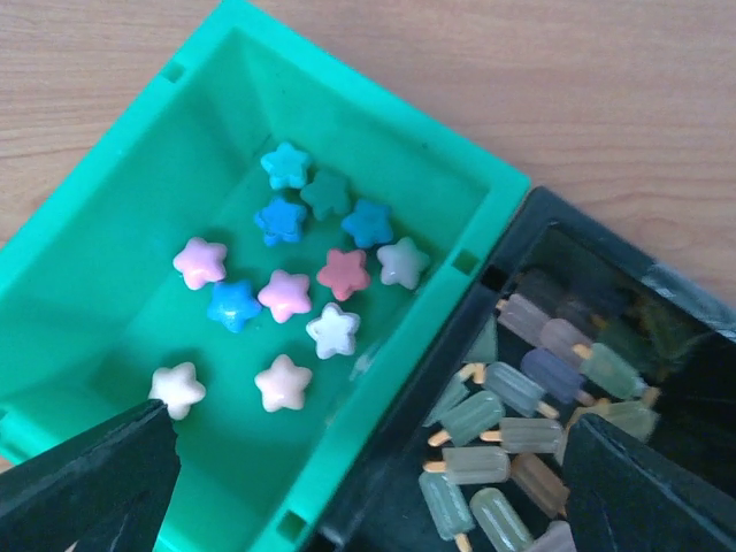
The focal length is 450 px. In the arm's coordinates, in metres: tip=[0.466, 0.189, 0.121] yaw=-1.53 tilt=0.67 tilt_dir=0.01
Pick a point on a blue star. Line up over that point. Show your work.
Blue star: at (234, 305)
Going straight down, the gripper lands at: (371, 420)
Gap right in the picture: about -0.059 m
Gap up in the picture: about 0.042 m
Picture right, in the arm's axes = (cos(yaw), sin(yaw)) = (cos(-1.53), sin(-1.53)) = (0.041, -0.999)
Picture up, in the arm's axes = (-sin(yaw), cos(yaw)) = (0.999, 0.041)
Move = gap right * picture right + gap up * picture up = -0.059 * (0.041, -0.999) + 0.042 * (0.999, 0.041) = (0.040, 0.061) m
New position = tip + move = (0.466, 0.189) + (0.040, 0.061) = (0.506, 0.250) m
Distance to move = sqrt(0.040^2 + 0.061^2) = 0.073 m
Lined up before moving (within 0.02 m)? 0.073 >= 0.02, so no
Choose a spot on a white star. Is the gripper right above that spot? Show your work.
White star: at (175, 385)
Going straight down, the gripper lands at: (371, 420)
Gap right in the picture: about -0.083 m
Gap up in the picture: about 0.008 m
Picture right, in the arm's axes = (cos(yaw), sin(yaw)) = (cos(-1.53), sin(-1.53)) = (0.041, -0.999)
Picture up, in the arm's axes = (-sin(yaw), cos(yaw)) = (0.999, 0.041)
Move = gap right * picture right + gap up * picture up = -0.083 * (0.041, -0.999) + 0.008 * (0.999, 0.041) = (0.005, 0.083) m
New position = tip + move = (0.466, 0.189) + (0.005, 0.083) = (0.471, 0.272) m
Distance to move = sqrt(0.005^2 + 0.083^2) = 0.083 m
Lined up (within 0.02 m)? 0.083 >= 0.02, so no
